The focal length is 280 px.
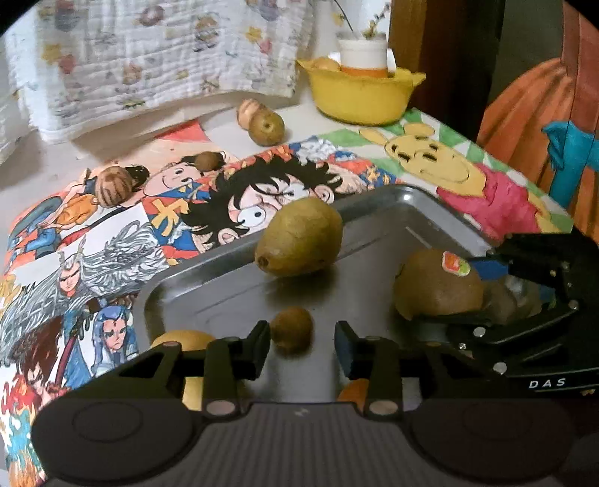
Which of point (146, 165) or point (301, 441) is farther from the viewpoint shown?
point (146, 165)

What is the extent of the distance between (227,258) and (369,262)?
0.119 meters

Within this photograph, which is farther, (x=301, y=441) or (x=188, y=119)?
(x=188, y=119)

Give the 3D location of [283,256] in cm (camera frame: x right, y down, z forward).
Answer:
(-1.3, -0.2, 18.8)

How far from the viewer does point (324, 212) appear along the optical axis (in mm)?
198

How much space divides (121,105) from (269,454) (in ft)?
1.350

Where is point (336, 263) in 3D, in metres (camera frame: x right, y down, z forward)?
(0.028, 0.003, 0.230)

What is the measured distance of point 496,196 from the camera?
0.315 m

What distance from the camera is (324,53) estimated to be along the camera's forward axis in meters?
0.442

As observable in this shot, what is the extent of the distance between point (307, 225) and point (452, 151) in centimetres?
35.4

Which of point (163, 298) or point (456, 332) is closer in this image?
point (456, 332)

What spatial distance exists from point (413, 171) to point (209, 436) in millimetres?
371

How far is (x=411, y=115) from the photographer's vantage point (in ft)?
1.508

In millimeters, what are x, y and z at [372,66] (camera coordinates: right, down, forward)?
(112, -308, 353)

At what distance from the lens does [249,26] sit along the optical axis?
1.010 ft

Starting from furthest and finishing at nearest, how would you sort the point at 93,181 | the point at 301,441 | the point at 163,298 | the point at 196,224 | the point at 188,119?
the point at 188,119
the point at 93,181
the point at 196,224
the point at 163,298
the point at 301,441

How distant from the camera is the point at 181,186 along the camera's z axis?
1.007 feet

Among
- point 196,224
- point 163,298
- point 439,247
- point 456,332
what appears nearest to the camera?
point 456,332

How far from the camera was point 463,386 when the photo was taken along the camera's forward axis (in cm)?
6.2

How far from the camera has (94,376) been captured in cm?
15.2

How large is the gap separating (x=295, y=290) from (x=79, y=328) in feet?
0.620

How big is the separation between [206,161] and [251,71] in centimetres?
18.8

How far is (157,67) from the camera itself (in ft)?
0.917
